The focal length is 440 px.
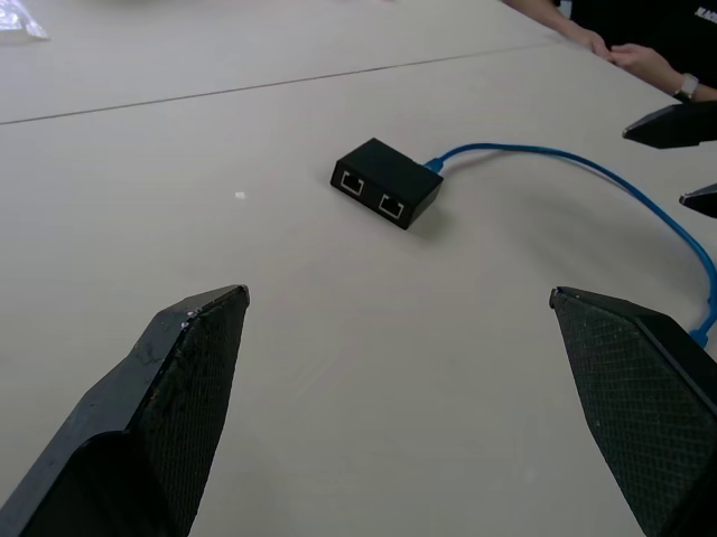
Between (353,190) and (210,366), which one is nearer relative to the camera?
(210,366)

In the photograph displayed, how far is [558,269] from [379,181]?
0.409 ft

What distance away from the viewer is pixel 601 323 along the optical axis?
0.080 m

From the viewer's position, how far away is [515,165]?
0.346m

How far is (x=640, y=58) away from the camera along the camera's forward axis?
760 millimetres

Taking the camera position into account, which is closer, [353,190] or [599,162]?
[353,190]

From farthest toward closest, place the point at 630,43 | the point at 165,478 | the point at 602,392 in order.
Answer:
the point at 630,43 > the point at 602,392 > the point at 165,478

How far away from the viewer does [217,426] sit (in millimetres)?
81

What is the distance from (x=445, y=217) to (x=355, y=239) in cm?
6.8

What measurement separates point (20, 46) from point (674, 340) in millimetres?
372

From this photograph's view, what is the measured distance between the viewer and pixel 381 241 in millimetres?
248

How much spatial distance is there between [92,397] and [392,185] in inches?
8.32

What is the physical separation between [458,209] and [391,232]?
0.058m

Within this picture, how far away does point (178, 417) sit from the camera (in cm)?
6.5

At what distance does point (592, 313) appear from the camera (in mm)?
83

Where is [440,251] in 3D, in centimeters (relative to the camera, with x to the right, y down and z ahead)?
(4.7, -1.1, 25.7)

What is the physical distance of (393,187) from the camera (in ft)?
0.829

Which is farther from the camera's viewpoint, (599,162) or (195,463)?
(599,162)

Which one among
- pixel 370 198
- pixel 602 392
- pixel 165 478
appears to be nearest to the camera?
pixel 165 478

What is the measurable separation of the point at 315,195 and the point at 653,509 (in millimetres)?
221

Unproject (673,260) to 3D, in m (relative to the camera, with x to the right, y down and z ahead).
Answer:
(0.230, -0.007, 0.320)

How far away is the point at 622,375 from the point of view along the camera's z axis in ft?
0.246

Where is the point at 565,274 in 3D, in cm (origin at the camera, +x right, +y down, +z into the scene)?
(12.7, 0.3, 27.3)
